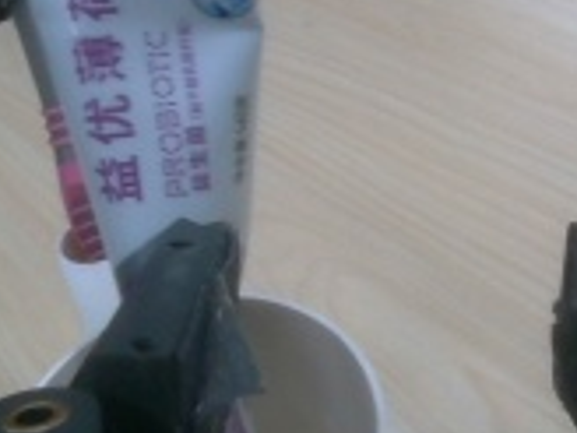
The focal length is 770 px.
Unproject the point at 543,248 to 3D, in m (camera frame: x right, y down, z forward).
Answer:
(0.104, 0.013, 0.305)

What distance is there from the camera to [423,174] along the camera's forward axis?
35.3 centimetres

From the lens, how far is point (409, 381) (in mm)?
265

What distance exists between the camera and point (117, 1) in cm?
12.8

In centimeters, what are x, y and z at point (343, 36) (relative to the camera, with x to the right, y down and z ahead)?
(3.4, -10.9, 46.4)

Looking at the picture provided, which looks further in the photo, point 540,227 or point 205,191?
point 540,227

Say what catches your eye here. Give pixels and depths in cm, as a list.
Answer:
- tube [146,107]: 13.1 cm

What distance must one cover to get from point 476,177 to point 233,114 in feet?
0.75

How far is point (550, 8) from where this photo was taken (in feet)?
1.50

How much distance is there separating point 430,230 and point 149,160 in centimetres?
21.0

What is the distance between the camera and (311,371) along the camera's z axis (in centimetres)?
17.0

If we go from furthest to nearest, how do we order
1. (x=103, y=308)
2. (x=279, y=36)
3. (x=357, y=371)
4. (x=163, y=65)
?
(x=279, y=36)
(x=103, y=308)
(x=357, y=371)
(x=163, y=65)

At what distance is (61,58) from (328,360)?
3.22 inches

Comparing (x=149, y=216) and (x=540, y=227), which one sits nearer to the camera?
(x=149, y=216)

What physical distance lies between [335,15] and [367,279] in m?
0.24

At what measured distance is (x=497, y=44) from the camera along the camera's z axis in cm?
43.3

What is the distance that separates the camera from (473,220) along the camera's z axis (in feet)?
1.06

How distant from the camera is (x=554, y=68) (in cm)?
40.6
